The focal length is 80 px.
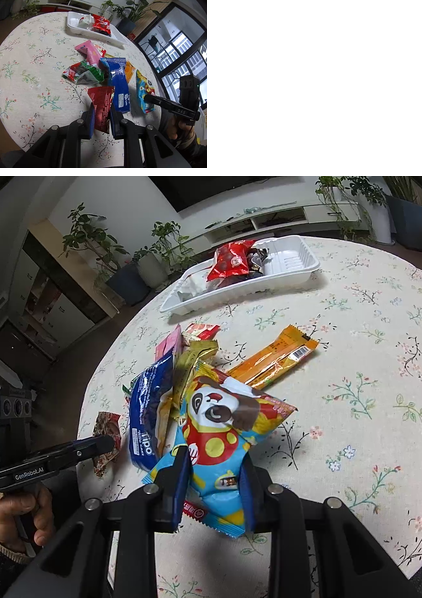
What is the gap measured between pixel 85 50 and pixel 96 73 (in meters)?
0.09

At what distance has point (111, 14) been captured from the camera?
1.80 m

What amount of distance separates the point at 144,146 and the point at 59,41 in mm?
293

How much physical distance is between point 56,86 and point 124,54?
0.33 metres

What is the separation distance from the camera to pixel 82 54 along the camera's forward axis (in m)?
0.23

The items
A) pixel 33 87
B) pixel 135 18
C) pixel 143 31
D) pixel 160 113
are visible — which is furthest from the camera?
pixel 143 31

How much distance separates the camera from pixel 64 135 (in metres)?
0.06

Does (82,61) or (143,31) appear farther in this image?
(143,31)

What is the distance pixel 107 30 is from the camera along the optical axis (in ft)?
1.08

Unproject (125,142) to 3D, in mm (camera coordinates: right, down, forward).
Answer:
(18, 48, 55)

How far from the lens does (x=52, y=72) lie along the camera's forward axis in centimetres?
15.9

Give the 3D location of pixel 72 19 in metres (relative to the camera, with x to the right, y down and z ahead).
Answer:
(-0.157, -0.332, 0.318)

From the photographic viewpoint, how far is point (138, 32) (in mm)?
2501

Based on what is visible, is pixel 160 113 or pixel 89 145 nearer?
pixel 89 145

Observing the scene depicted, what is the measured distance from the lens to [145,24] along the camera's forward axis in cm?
218.5

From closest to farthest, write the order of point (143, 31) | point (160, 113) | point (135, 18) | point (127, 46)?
1. point (160, 113)
2. point (127, 46)
3. point (135, 18)
4. point (143, 31)

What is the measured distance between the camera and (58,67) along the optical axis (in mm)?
172

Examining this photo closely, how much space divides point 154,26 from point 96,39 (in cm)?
330.5

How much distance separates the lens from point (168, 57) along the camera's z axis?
8.157ft

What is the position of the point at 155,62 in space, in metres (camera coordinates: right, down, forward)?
(2.030, -0.860, 2.779)

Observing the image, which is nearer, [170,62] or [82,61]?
[82,61]

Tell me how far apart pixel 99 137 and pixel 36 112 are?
0.423 feet

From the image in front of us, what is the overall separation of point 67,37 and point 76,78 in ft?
0.53
